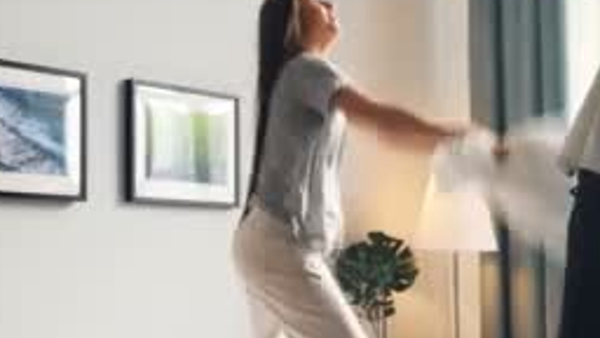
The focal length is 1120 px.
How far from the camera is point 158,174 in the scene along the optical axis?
3.41 m

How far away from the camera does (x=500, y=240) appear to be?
4176mm

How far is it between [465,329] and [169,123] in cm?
157

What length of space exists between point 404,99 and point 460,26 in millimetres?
391

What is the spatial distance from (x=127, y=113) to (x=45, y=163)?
1.09ft

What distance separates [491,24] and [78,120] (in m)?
1.79

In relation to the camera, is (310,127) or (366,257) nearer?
(310,127)

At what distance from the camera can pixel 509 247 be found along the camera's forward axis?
414 cm

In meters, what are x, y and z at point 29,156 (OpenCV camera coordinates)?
(-0.72, -0.03, 3.06)

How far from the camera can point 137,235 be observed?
336 centimetres

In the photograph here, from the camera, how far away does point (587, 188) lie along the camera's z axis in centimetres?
216

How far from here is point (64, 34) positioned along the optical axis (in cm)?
322

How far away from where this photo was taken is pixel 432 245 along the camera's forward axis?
12.1 ft

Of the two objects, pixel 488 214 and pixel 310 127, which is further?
pixel 488 214

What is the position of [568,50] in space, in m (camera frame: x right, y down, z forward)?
(0.99, -0.44, 4.10)

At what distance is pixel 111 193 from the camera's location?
3300mm

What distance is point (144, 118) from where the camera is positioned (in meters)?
3.37

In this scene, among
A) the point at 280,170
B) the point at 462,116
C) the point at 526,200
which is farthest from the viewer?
the point at 462,116

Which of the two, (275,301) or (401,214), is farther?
(401,214)

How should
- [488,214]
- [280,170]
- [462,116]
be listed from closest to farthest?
[280,170], [488,214], [462,116]

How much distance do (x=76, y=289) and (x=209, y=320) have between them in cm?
53

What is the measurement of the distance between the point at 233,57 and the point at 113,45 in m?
0.49

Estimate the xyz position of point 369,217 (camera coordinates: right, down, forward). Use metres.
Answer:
(0.26, 0.18, 4.20)
